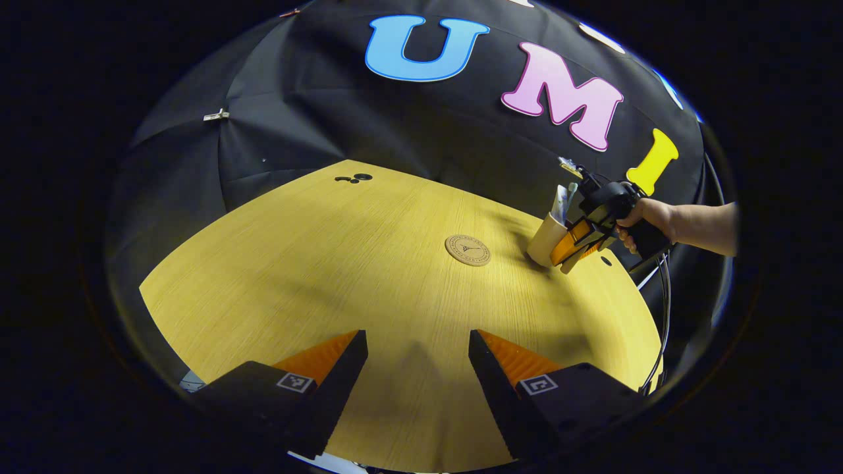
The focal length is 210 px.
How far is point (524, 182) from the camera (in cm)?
57.4
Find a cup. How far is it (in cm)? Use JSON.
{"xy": [546, 240], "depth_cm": 36.0}
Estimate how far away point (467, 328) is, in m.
0.24
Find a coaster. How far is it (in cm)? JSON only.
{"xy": [467, 250], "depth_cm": 37.8}
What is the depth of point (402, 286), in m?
0.27
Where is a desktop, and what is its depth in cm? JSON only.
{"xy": [342, 263], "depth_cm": 27.4}
